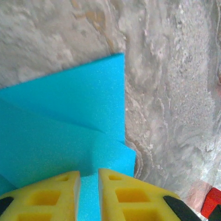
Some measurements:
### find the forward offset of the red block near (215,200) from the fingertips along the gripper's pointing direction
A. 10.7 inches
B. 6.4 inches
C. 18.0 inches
B

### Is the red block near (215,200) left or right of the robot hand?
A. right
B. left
A

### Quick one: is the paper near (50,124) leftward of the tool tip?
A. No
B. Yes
B

